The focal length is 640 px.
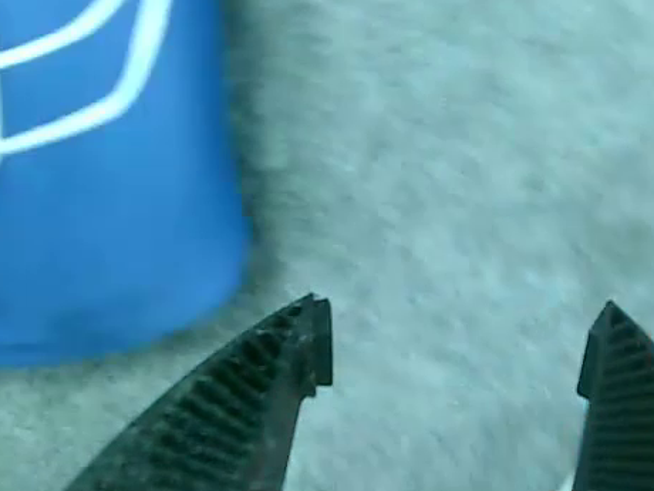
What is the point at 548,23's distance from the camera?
209mm

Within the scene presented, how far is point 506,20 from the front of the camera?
20.9 centimetres

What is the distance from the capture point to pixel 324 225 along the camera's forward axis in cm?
22.8

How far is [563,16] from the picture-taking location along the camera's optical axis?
0.208 meters

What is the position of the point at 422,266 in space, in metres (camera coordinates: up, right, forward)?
(-0.008, 0.034, 0.230)

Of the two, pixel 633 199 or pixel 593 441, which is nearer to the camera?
pixel 593 441

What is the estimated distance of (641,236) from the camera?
8.84 inches

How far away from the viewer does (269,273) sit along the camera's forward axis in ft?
0.764

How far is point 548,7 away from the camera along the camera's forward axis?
0.682ft

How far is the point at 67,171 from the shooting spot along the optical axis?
7.87 inches

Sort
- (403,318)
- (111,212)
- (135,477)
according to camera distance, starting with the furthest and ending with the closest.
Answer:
1. (403,318)
2. (111,212)
3. (135,477)

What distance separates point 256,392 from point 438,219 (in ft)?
0.437

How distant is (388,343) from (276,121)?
8.9 cm

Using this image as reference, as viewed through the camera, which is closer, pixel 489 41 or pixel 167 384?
pixel 489 41

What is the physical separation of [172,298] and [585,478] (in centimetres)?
15.5

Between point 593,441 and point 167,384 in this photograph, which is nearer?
point 593,441

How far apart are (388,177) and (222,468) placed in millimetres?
147

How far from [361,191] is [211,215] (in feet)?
0.171

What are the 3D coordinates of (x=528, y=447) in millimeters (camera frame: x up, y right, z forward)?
(-77, 77, 245)

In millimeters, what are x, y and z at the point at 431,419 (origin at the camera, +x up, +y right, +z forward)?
(-65, 39, 244)

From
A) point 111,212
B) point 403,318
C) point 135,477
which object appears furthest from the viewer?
point 403,318

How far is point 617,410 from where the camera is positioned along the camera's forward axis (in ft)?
0.315

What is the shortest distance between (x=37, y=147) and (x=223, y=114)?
0.055 meters
